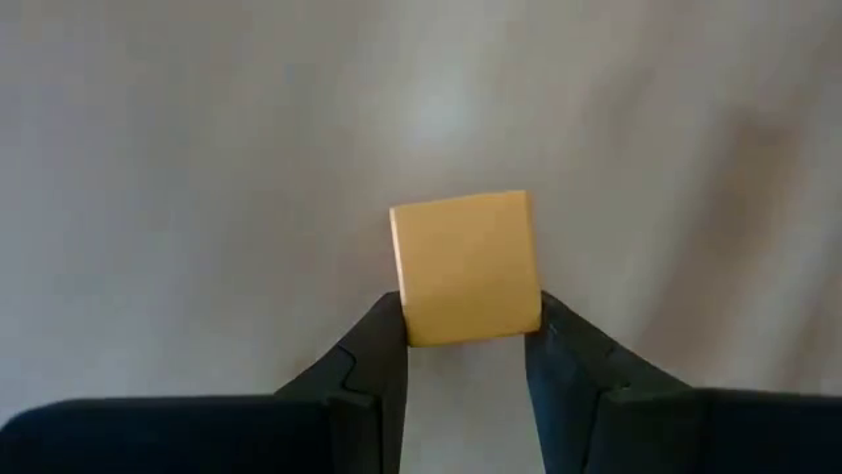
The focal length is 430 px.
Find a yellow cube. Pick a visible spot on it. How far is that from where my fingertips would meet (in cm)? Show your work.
Where the fingertips would meet: pixel (463, 315), depth ≈ 11.0 cm
Yellow cube: pixel (463, 237), depth ≈ 8.9 cm
Ahead = object depth − fingertip depth = 8.9 − 11.0 = -2.1 cm
Right of the fingertips ≈ -0.2 cm
Down from the fingertips ≈ -2.0 cm
Distance = √(ahead² + right² + down²) = √((-2.1)² + (-0.2)² + (-2.0)²) = 2.9 cm
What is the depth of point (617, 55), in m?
0.138
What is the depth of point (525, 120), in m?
0.133
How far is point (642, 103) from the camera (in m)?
0.141
